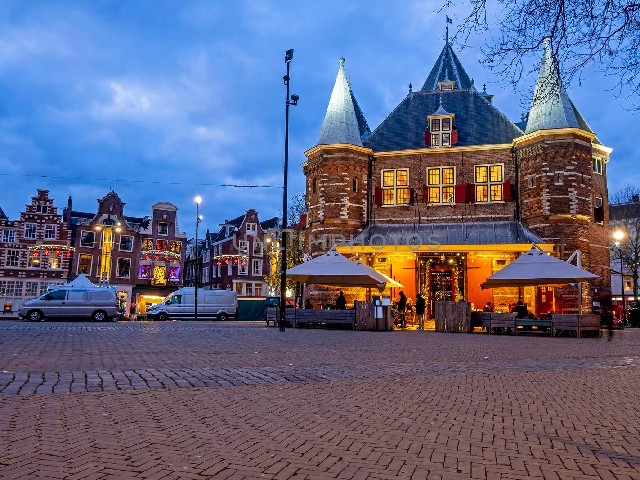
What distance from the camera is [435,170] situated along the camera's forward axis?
93.7 feet

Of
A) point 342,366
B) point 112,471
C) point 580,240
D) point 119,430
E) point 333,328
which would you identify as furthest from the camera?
point 580,240

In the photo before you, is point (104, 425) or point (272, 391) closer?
point (104, 425)

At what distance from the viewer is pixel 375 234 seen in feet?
91.2

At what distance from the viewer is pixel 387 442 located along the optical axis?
4150mm

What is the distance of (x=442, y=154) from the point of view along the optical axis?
93.2 ft

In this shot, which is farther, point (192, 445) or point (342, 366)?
point (342, 366)

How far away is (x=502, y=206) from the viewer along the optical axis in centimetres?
2725

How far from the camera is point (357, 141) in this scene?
28795mm

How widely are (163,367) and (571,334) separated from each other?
584 inches

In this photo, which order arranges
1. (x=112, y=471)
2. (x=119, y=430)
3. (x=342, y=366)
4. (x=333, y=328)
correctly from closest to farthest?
(x=112, y=471) < (x=119, y=430) < (x=342, y=366) < (x=333, y=328)

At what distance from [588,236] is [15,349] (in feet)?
82.0

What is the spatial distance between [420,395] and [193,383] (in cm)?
287

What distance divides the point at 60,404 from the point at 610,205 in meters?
60.0

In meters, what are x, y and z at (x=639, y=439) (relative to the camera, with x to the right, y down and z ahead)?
(2.73, 1.71, 4.41)

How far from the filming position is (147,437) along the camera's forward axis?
13.7 feet

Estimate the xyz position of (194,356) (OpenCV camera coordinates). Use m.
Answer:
(-2.34, 2.16, 9.85)

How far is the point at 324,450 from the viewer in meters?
3.91

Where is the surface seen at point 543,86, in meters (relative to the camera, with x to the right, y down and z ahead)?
(2.70, -1.85, 6.24)

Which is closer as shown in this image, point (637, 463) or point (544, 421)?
point (637, 463)

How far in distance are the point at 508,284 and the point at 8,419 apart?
17356 mm

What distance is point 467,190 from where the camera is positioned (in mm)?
27473

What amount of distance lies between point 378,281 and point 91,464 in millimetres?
16750
